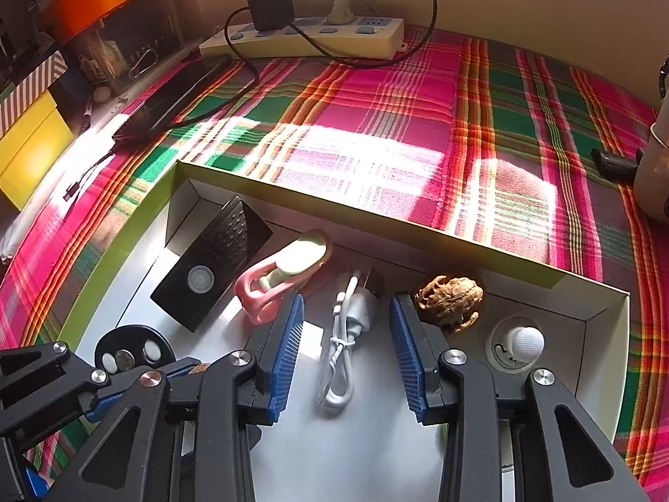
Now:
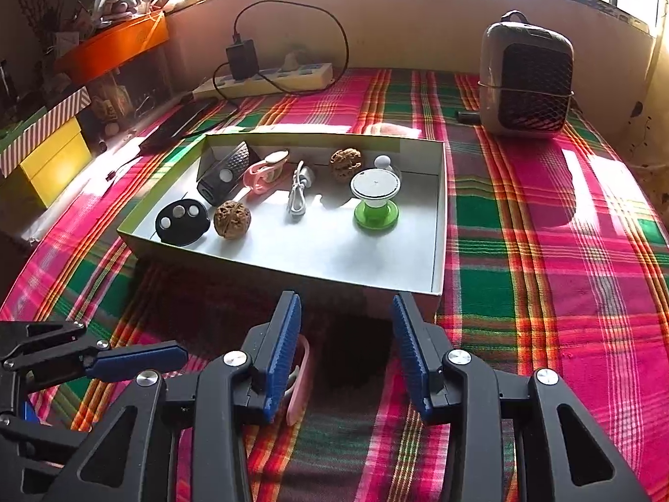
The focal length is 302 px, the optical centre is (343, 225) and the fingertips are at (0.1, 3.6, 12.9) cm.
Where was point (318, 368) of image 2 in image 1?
out of view
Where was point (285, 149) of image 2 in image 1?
[320, 232]
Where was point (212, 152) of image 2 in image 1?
[193, 188]
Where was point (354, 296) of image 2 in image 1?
out of view
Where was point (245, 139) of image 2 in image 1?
[243, 189]
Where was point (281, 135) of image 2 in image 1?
[311, 199]
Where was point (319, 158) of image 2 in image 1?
[387, 252]
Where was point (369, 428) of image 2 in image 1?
out of view
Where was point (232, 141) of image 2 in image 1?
[222, 182]
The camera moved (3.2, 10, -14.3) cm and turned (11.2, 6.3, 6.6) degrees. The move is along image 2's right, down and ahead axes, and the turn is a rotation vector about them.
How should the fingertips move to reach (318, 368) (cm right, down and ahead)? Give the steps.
Match in image 1: out of view, so can't triangulate
Depth ≈ 15.2 cm
Right of the camera ≈ -1.3 cm
Down from the camera ≈ 7.8 cm
Offset = (right, down, depth) - fingertips = (-1.3, 7.8, 15.2) - (0.1, 3.6, 12.9) = (-1.4, 4.2, 2.3) cm
Is that point where the fingertips would close? no
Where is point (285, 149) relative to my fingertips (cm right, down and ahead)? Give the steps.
Match in image 1: (320, 232)
Lens distortion: small
Corrected for the turn = (320, 232) rotated by (-11.2, -6.3, -6.6) degrees = (290, 297)
Shift in y = 297 - 149 = 148 px
Pixels from centre = 297 - 225 = 72 px
Depth = (focal length · move down - pixels from centre · move ahead) / shift = (302 · 10 - 72 · (-14.3)) / 148 = (3020 - (-1029.6)) / 148 = 4049.6 / 148 = 27.4 cm
Right of the camera ≈ -5.4 cm
Down from the camera ≈ -7.1 cm
Offset = (right, down, depth) - fingertips = (-5.4, -7.1, 27.4) - (0.1, 3.6, 12.9) = (-5.5, -10.7, 14.5) cm
Is that point where the fingertips would close? no
